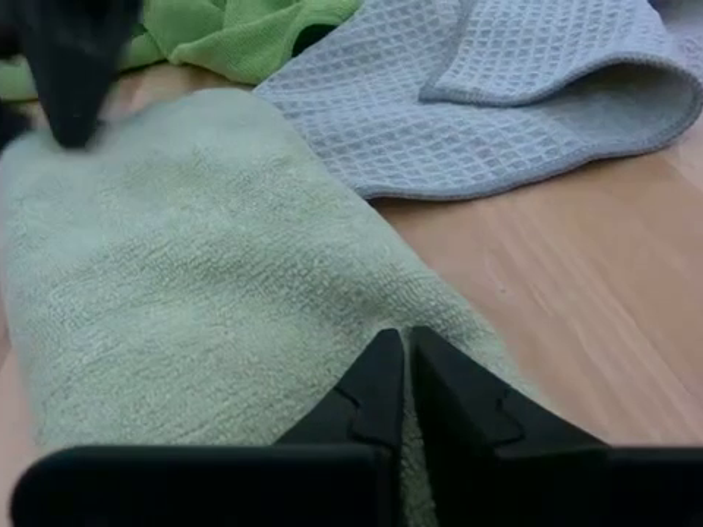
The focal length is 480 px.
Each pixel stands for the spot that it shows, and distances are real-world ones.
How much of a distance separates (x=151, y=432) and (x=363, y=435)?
0.231 ft

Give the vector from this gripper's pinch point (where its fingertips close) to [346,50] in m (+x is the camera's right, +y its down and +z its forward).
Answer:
(-0.015, -0.133, 0.145)

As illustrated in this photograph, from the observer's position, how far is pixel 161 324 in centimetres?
12.9

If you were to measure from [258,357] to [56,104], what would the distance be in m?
0.133

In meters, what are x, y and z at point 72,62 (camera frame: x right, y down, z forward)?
(-0.103, -0.074, 0.175)

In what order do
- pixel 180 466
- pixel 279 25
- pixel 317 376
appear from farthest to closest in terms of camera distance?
1. pixel 279 25
2. pixel 317 376
3. pixel 180 466

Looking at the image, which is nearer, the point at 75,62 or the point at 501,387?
the point at 501,387

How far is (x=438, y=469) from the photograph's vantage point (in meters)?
0.081

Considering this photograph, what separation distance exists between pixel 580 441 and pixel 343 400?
32 millimetres

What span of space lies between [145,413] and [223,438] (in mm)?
21

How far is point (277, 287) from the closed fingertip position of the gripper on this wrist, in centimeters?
4.2

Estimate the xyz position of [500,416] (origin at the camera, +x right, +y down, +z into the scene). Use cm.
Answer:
(2.0, 2.1, 6.5)

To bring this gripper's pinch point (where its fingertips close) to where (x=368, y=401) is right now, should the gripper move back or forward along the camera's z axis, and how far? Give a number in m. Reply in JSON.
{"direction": "back", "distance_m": 0.040}

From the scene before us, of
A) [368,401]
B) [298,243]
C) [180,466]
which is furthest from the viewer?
[298,243]

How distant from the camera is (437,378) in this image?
0.080 meters

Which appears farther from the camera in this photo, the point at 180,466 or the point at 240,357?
the point at 240,357

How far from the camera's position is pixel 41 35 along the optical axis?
0.533 feet

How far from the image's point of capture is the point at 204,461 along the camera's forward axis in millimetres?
35

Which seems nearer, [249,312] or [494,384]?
[494,384]

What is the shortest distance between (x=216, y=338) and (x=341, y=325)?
0.033 m

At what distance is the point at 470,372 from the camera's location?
0.080 m

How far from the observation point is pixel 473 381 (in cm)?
7.6

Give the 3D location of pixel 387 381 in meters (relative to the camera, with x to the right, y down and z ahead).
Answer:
(0.006, 0.019, 0.076)

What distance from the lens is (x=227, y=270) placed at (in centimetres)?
13.9

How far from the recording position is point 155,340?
0.125m
